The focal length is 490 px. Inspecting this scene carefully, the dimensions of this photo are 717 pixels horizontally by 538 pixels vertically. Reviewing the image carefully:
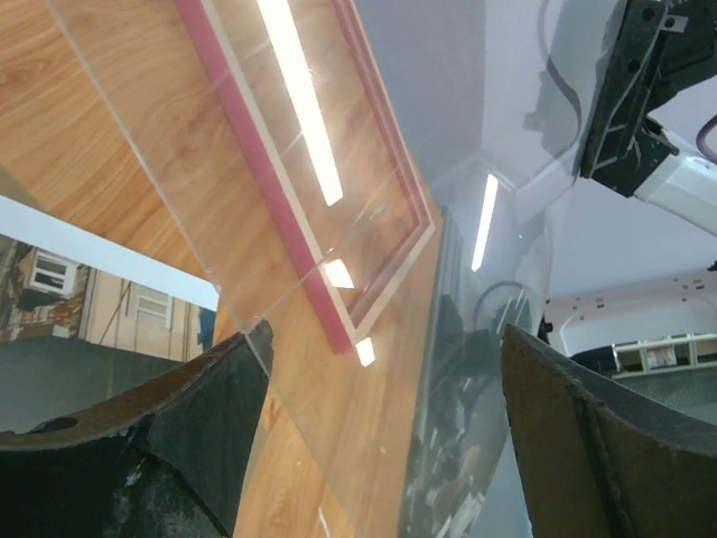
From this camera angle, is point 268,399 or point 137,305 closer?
point 137,305

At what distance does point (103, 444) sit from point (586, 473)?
0.075 metres

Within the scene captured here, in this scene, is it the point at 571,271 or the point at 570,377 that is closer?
the point at 570,377

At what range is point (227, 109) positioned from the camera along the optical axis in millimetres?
373

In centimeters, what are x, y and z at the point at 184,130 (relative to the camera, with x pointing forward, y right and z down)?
(32.9, -11.5, -9.2)

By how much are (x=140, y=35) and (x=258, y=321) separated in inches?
7.87

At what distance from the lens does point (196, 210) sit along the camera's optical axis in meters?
0.322

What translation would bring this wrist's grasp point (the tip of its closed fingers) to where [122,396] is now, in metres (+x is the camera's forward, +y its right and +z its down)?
(-0.059, -0.051, 0.004)

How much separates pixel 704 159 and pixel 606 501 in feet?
1.508

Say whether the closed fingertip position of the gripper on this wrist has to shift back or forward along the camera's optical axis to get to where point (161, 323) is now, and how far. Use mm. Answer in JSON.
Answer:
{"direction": "forward", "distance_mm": 124}

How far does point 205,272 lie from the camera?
1.042ft

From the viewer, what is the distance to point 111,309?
0.817 feet

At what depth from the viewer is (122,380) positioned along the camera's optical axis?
24.5 centimetres

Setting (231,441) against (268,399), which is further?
(268,399)

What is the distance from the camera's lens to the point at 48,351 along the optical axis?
21.9 cm

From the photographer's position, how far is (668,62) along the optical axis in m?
0.364

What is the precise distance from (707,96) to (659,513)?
803 mm

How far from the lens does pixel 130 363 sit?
251 millimetres

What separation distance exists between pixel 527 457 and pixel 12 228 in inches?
8.91

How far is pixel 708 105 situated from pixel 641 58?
507 millimetres

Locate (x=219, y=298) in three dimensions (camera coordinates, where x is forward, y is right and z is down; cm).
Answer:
(31.3, -8.8, 1.9)

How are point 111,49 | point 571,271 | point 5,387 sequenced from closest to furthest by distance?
1. point 5,387
2. point 111,49
3. point 571,271

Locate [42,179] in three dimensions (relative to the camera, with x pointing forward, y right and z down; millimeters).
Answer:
(239, -150, -42)

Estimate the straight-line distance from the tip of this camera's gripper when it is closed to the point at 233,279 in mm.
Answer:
212

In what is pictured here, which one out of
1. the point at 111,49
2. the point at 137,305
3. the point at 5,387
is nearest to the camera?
the point at 5,387

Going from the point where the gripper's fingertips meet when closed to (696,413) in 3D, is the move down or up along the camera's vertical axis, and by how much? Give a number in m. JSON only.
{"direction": "down", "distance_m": 1.111}

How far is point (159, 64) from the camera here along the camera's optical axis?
322mm
